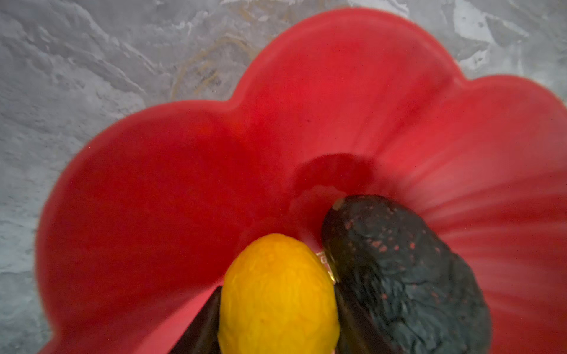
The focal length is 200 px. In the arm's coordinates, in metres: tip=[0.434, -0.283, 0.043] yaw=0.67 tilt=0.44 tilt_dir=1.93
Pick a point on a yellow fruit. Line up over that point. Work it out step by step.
Yellow fruit: pixel (278, 304)
Where the gripper would land: (276, 296)
Offset right in the picture ≈ -0.002 m
Offset up in the picture ≈ 0.013 m, after correcting for the viewing angle (in raw pixels, the point is below the landing spot)
Picture right, in the arm's axes = (cos(yaw), sin(yaw)) = (cos(0.67), sin(0.67)) = (0.784, 0.621)
Picture up, in the arm's axes = (-sin(yaw), cos(yaw)) = (-0.621, 0.784)
Move = offset right · picture right + offset up · picture up = -0.002 · (0.784, 0.621) + 0.013 · (-0.621, 0.784) = (-0.010, 0.009) m
Target = tip + move = (0.434, -0.283) + (-0.010, 0.009) = (0.424, -0.274) m
Distance to move = √((-0.010)² + 0.009²) = 0.013 m
Lined up to begin with (within 0.02 m)? 0.013 < 0.02, so yes
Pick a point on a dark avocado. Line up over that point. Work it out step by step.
Dark avocado: pixel (412, 284)
Where the gripper would land: (276, 296)
Offset right in the picture ≈ 0.047 m
Offset up in the picture ≈ 0.016 m
Picture right, in the arm's axes = (cos(yaw), sin(yaw)) = (cos(0.67), sin(0.67)) = (0.784, 0.621)
Picture up, in the arm's axes = (-sin(yaw), cos(yaw)) = (-0.621, 0.784)
Move = offset right · picture right + offset up · picture up = 0.047 · (0.784, 0.621) + 0.016 · (-0.621, 0.784) = (0.027, 0.042) m
Target = tip + move = (0.434, -0.283) + (0.027, 0.042) = (0.461, -0.241) m
Distance to move = √(0.027² + 0.042²) = 0.050 m
Lined up to begin with (within 0.02 m)? 0.050 ≥ 0.02, so no
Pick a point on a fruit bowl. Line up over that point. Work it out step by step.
Fruit bowl: pixel (355, 109)
Where the gripper would land: (276, 296)
Offset right in the picture ≈ 0.034 m
Offset up in the picture ≈ 0.080 m
Picture right, in the arm's axes = (cos(yaw), sin(yaw)) = (cos(0.67), sin(0.67)) = (0.784, 0.621)
Picture up, in the arm's axes = (-sin(yaw), cos(yaw)) = (-0.621, 0.784)
Move = offset right · picture right + offset up · picture up = 0.034 · (0.784, 0.621) + 0.080 · (-0.621, 0.784) = (-0.023, 0.084) m
Target = tip + move = (0.434, -0.283) + (-0.023, 0.084) = (0.411, -0.199) m
Distance to move = √((-0.023)² + 0.084²) = 0.087 m
Lined up to begin with (within 0.02 m)? 0.087 ≥ 0.02, so no
